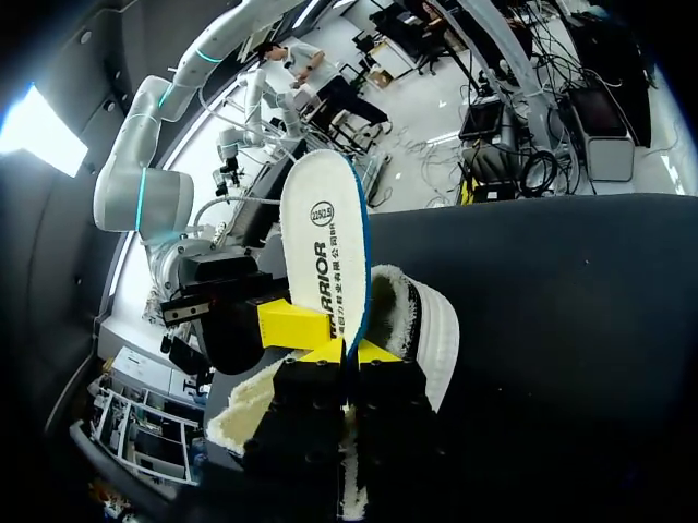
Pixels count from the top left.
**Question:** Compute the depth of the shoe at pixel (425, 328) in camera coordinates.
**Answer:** Around 116 mm.

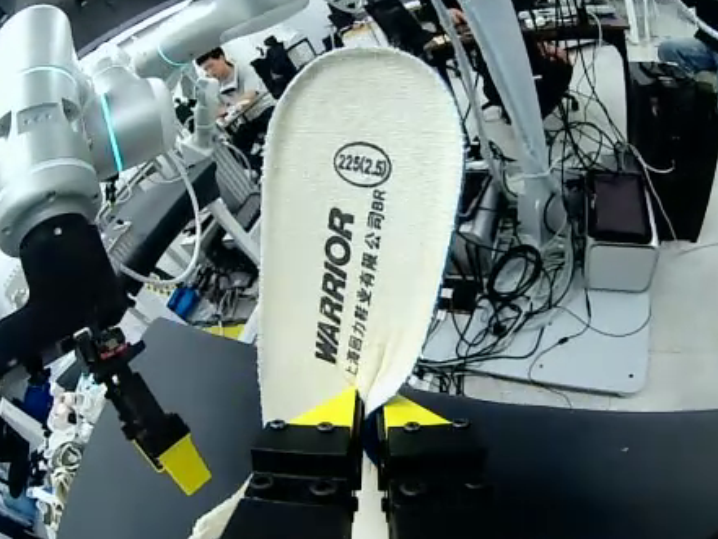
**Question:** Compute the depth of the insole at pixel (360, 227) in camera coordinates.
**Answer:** Around 105 mm.

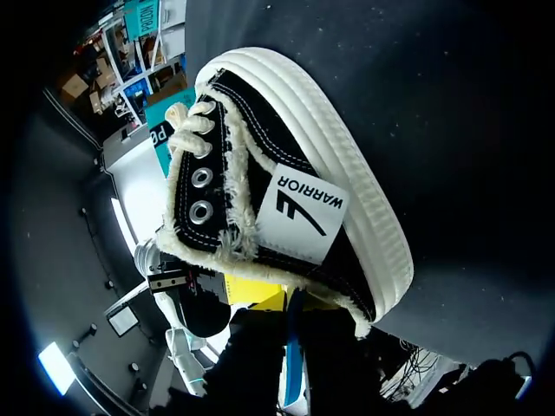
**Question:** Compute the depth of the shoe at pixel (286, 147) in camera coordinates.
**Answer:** Around 86 mm.

